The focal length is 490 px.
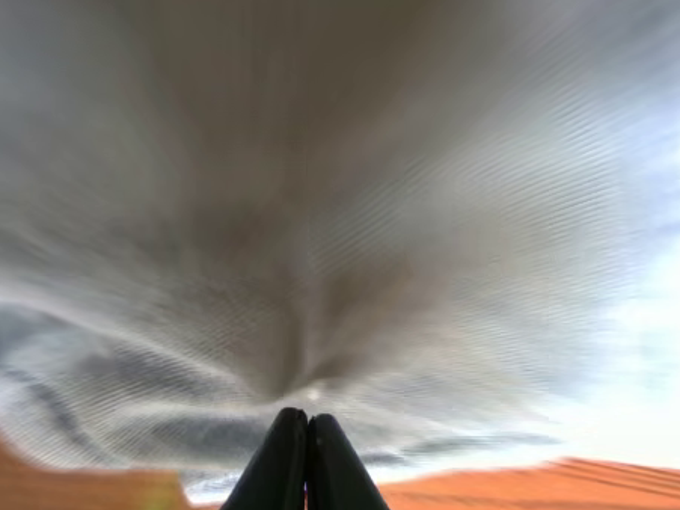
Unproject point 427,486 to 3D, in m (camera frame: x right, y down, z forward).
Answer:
(0.025, 0.066, 0.140)

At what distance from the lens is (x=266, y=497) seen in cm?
6.0

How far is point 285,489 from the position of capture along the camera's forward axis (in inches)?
2.49

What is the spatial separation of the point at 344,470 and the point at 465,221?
51 millimetres

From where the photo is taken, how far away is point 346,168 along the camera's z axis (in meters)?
0.09

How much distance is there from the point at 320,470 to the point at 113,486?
0.359ft

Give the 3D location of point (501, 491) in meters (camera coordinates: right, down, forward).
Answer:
(0.045, 0.067, 0.140)

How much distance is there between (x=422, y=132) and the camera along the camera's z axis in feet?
0.27

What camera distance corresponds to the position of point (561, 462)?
5.14 inches

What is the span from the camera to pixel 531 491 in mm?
139

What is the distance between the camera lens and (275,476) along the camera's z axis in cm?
6.6

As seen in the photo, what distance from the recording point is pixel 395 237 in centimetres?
9.8

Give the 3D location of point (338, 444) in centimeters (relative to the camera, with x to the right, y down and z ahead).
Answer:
(0.0, 3.0, 7.6)

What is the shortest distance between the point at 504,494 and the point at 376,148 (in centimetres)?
11.0

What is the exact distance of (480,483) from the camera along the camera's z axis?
138 mm

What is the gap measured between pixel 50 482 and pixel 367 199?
0.13 meters
